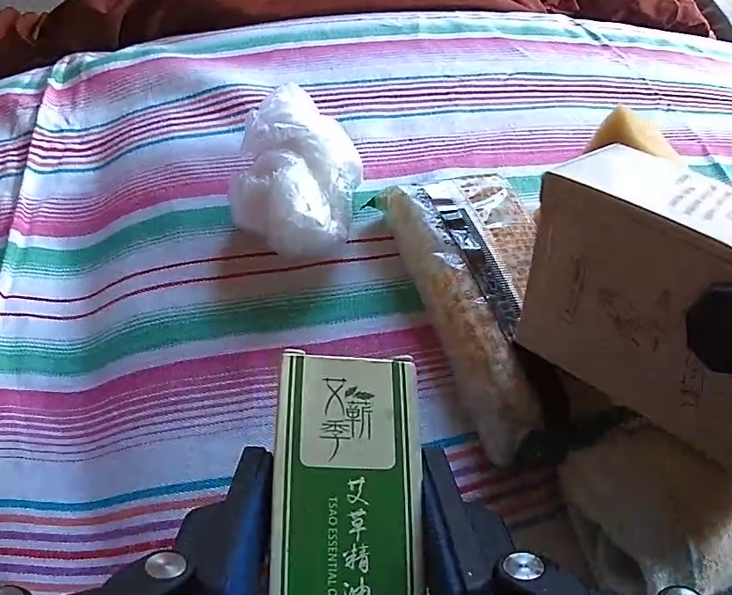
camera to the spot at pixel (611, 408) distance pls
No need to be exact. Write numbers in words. one hundred forty-two millimetres
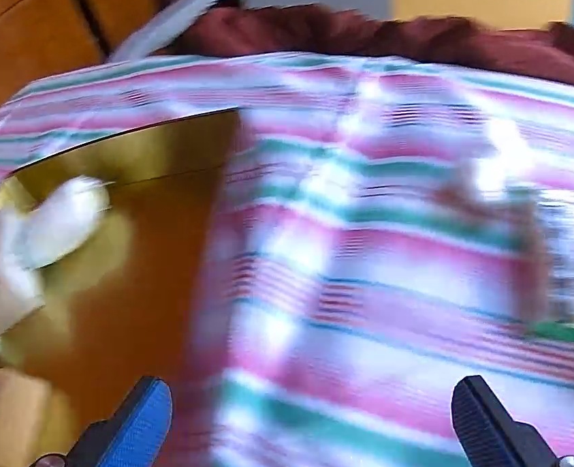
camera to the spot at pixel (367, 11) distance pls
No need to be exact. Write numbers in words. eight hundred twenty-one millimetres
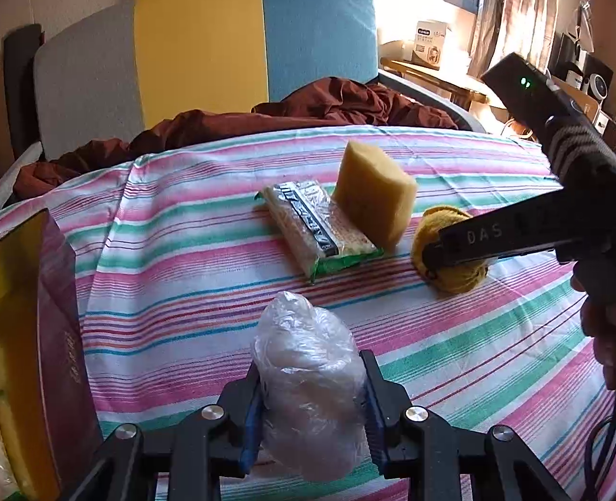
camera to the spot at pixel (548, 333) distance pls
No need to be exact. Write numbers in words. one hundred sixty-four millimetres
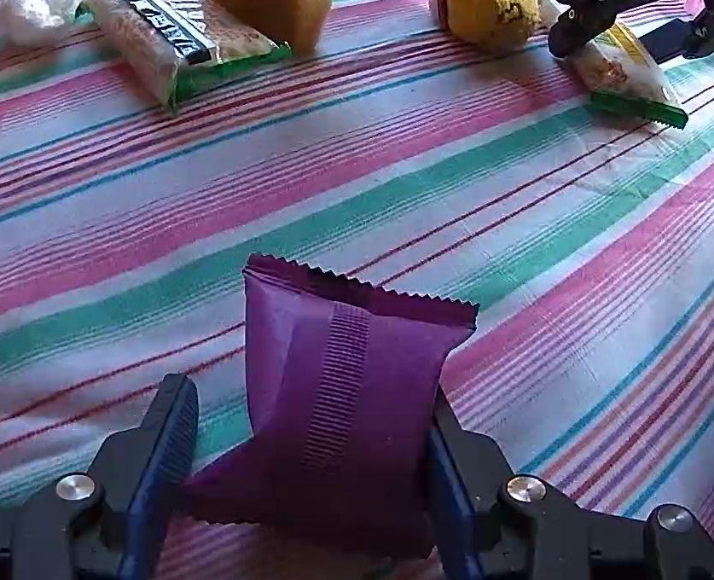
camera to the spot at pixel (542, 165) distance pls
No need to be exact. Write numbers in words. one hundred ninety-seven millimetres
